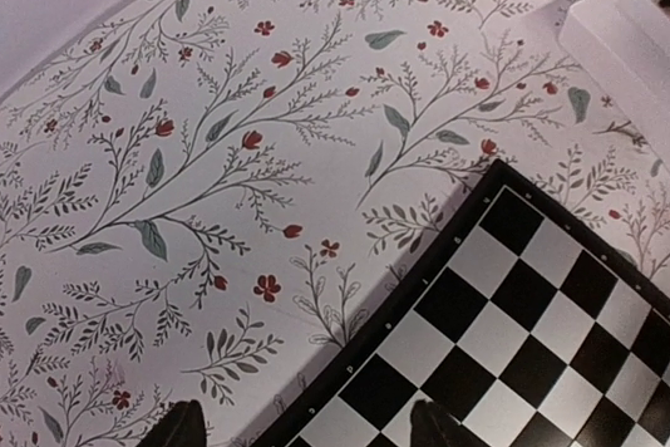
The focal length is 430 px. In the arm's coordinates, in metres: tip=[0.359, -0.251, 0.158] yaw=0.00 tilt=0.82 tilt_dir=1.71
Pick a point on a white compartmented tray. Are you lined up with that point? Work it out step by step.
White compartmented tray: at (649, 58)
Spot straight below the gripper: (342, 389)
Gap right in the picture ≈ 0.277 m
Gap up in the picture ≈ 0.231 m
Picture right, in the arm's axes = (cos(yaw), sin(yaw)) = (cos(0.00), sin(0.00)) = (1.000, 0.000)
Picture up, in the arm's axes = (-sin(yaw), cos(yaw)) = (0.000, 1.000)
Move = gap right × picture right + gap up × picture up = 0.277 × (1.000, 0.000) + 0.231 × (0.000, 1.000) = (0.277, 0.231) m
Goal = tip + move = (0.359, -0.251) + (0.277, 0.231) = (0.636, -0.020) m
Length of the move = √(0.277² + 0.231²) = 0.361 m
Lined up (within 0.02 m)? 0.361 ≥ 0.02, so no
